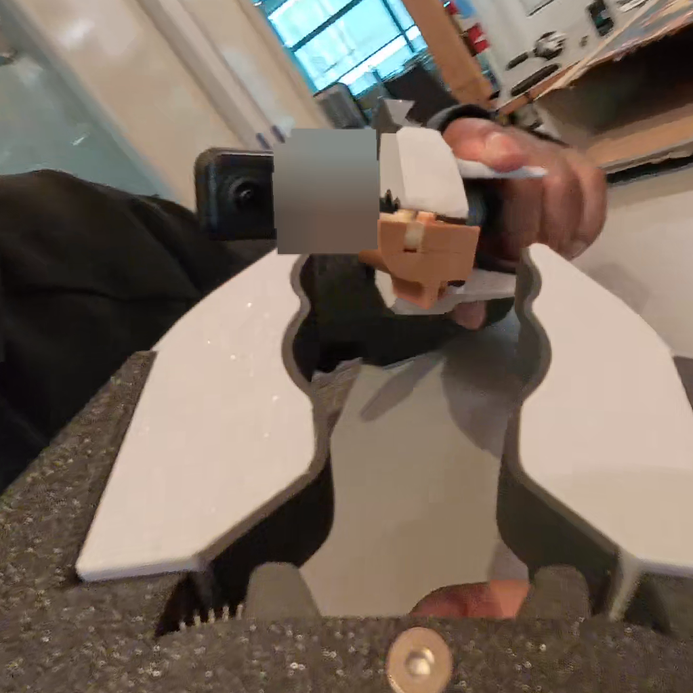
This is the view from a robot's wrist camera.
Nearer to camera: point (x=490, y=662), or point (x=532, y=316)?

point (x=490, y=662)

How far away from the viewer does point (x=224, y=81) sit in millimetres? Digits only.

3278

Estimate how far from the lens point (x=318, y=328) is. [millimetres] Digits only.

441

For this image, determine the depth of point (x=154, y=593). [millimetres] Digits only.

65

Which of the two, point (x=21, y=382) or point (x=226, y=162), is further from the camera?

point (x=21, y=382)

